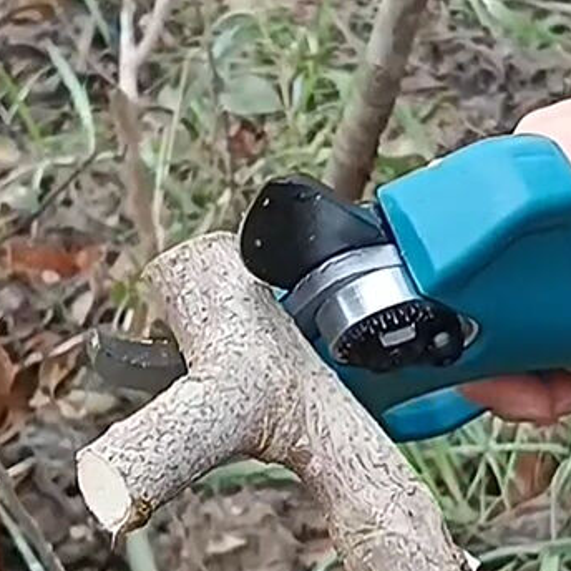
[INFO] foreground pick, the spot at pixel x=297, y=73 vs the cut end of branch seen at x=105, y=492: cut end of branch seen at x=105, y=492
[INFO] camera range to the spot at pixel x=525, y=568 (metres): 1.38
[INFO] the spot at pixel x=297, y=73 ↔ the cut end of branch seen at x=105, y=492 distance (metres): 1.00
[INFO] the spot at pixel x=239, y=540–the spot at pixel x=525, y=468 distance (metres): 0.16
